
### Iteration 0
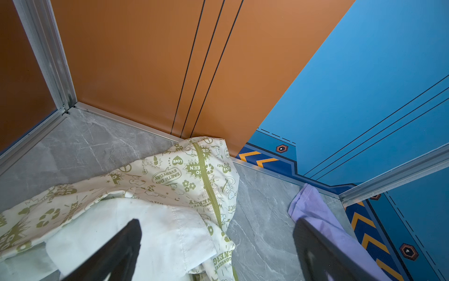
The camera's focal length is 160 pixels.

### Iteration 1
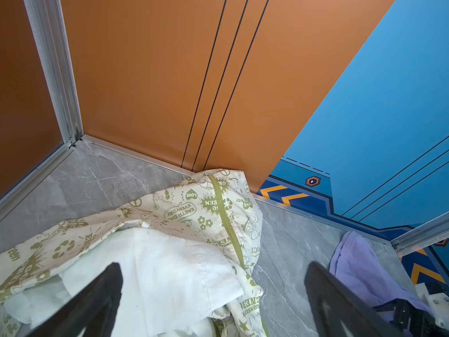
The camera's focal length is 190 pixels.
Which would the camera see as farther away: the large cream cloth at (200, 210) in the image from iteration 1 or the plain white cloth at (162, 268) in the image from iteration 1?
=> The large cream cloth.
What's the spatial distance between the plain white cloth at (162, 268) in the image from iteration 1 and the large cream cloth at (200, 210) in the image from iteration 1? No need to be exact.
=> 20 cm.
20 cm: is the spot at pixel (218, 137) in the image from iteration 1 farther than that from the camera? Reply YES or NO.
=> YES.
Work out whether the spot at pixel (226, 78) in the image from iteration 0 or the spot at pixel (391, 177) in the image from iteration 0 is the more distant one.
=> The spot at pixel (391, 177) in the image from iteration 0.
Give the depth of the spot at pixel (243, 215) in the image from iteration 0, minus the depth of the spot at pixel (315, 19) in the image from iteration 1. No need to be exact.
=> 14 cm.
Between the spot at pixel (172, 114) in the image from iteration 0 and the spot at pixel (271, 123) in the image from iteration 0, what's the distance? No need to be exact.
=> 34 cm.
